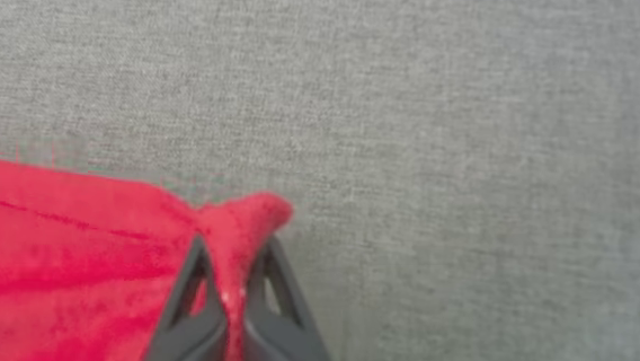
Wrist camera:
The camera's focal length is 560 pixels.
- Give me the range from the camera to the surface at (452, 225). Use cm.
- Its depth is about 15 cm.
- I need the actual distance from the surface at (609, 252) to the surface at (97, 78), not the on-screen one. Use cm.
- 15 cm or so.
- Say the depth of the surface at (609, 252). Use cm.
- The surface at (609, 252) sits about 15 cm away.
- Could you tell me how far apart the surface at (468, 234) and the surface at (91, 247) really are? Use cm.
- I'd say 10 cm.
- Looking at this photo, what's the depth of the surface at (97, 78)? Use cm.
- That's 17 cm.
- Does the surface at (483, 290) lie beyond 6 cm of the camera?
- Yep
